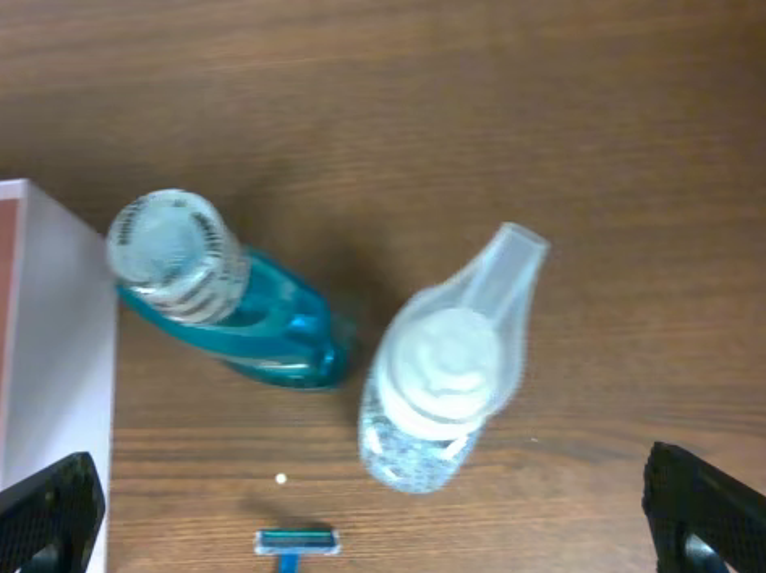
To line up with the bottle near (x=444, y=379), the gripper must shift right.
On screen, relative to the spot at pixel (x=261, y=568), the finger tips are higher.
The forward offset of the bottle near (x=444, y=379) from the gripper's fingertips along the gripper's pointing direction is 1.7 inches.
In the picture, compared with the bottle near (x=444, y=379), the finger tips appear lower.
